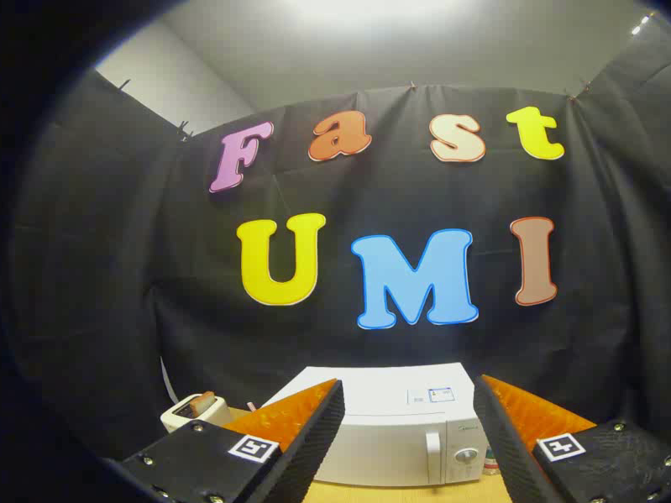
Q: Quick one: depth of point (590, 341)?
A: Looks like 51.8 cm.
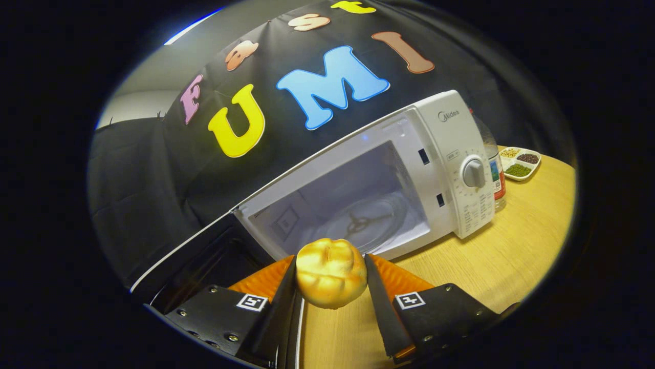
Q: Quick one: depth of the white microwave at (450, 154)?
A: Looks like 17.1 cm.
